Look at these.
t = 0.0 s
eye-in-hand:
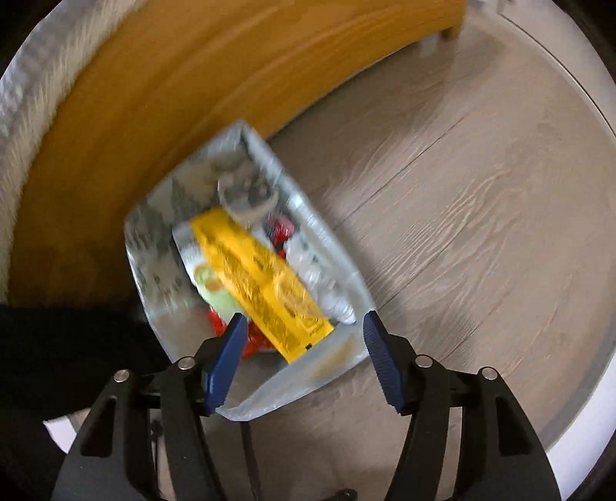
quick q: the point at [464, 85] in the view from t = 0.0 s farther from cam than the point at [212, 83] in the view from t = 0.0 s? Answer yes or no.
yes
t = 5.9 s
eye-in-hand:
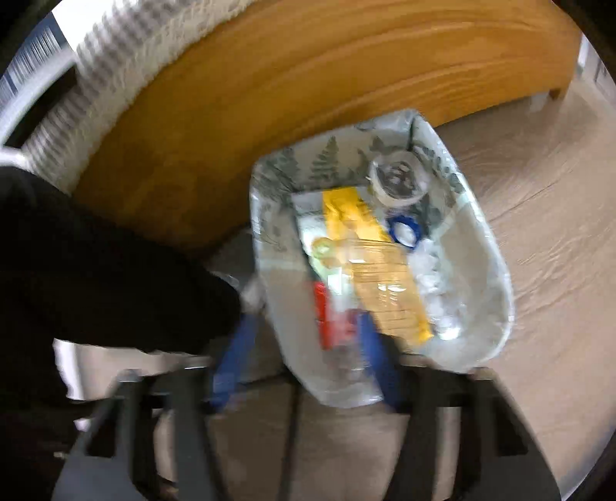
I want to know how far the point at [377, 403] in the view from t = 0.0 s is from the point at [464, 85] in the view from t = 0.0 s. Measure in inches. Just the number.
28
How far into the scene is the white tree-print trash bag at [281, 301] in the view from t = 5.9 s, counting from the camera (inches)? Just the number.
9
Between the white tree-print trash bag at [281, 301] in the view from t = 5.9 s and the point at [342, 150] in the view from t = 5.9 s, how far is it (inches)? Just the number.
7
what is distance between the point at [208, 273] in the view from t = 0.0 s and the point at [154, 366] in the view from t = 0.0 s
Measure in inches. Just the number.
9
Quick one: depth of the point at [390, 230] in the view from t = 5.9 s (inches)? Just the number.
12
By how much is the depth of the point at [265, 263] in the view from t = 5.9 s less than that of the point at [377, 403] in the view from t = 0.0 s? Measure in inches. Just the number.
5
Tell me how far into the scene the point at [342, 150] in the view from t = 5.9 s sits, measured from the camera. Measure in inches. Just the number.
10
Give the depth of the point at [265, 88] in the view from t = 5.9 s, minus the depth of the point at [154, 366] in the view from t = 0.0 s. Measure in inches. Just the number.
-6
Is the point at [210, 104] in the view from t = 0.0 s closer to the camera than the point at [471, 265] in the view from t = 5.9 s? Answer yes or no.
no
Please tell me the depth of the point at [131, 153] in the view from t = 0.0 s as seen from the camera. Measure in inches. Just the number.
8
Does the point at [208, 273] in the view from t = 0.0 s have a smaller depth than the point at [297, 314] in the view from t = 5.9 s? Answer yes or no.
no
